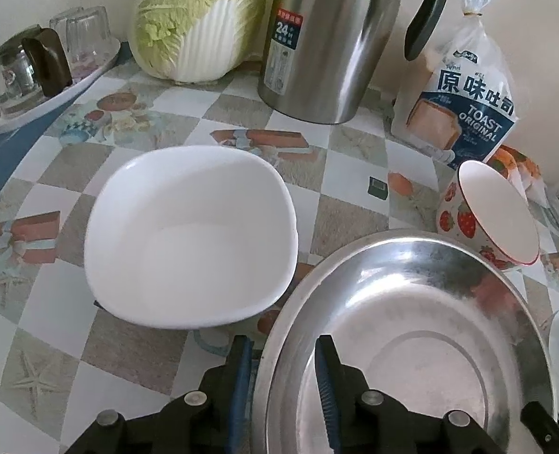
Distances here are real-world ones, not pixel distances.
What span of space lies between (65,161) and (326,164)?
259mm

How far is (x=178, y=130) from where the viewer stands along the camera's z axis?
0.883ft

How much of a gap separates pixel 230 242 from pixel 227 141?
114mm

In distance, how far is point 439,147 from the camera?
30.9 centimetres

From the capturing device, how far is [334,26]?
22.7 centimetres

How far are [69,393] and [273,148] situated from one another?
0.869 ft

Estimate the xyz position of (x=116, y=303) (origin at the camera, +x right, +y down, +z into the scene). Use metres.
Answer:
(-0.074, 0.032, 0.114)

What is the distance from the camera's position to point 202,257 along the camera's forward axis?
20.0 cm

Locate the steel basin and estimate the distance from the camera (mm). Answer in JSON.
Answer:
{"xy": [415, 370], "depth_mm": 133}

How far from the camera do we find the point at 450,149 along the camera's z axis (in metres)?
0.305

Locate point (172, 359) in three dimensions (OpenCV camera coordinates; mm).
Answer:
(-67, 80, 158)

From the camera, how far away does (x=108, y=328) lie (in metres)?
0.159

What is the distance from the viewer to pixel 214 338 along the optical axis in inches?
6.72

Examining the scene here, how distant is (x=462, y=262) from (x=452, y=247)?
18 mm

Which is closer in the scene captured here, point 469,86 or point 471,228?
point 471,228

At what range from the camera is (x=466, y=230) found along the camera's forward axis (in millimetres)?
202

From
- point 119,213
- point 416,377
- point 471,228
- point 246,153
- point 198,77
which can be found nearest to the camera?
point 416,377

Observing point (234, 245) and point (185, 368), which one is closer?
point (185, 368)
